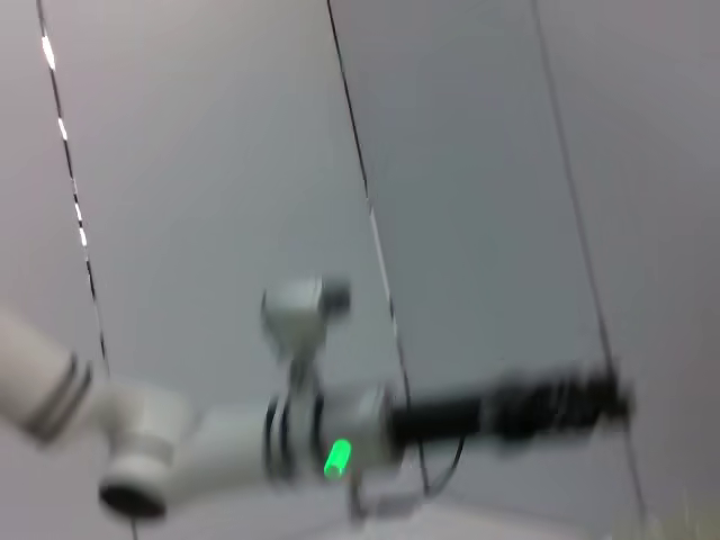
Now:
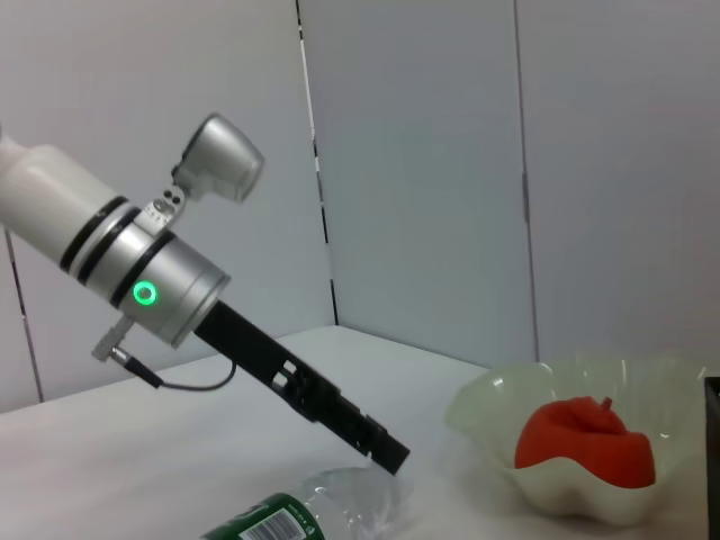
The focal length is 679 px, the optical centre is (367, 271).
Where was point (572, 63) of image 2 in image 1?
[631, 217]
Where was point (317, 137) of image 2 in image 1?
[395, 305]
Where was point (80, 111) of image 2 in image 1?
[182, 303]
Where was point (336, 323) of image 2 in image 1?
[428, 492]
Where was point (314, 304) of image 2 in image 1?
[404, 469]
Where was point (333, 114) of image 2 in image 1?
[408, 282]
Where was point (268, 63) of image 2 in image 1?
[345, 243]
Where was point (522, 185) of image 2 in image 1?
[601, 333]
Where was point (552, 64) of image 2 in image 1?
[613, 220]
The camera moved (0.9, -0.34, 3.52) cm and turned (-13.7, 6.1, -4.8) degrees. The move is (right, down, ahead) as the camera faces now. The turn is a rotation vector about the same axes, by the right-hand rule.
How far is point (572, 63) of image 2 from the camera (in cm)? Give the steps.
Same point in image 1: (631, 217)
Lens distortion: small
With the camera's turn undone = (631, 217) rotated by (13.7, -6.1, 4.8) degrees = (571, 72)
Shift in y = 72 − 63 = 9 px, too small to triangulate
Depth ≈ 57.7 cm
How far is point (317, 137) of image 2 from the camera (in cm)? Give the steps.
Same point in image 1: (395, 305)
Lens distortion: small
With the camera's turn undone = (395, 305) rotated by (13.7, -6.1, 4.8) degrees = (326, 140)
Shift in x = 326 − 317 = 9 px, too small to triangulate
Depth ≈ 94.3 cm
